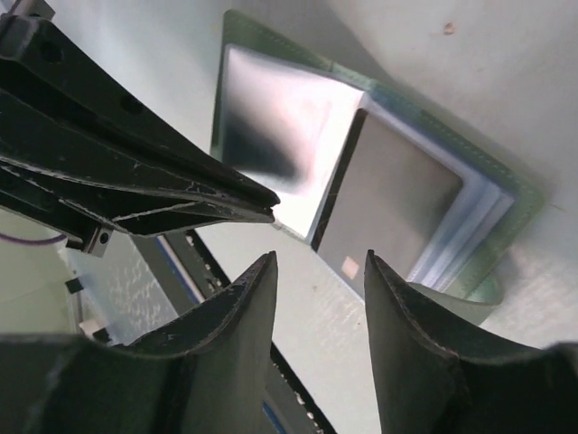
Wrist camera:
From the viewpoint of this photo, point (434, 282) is 0.16 meters away.
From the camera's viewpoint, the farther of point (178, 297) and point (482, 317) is point (178, 297).
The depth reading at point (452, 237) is 0.15 meters.
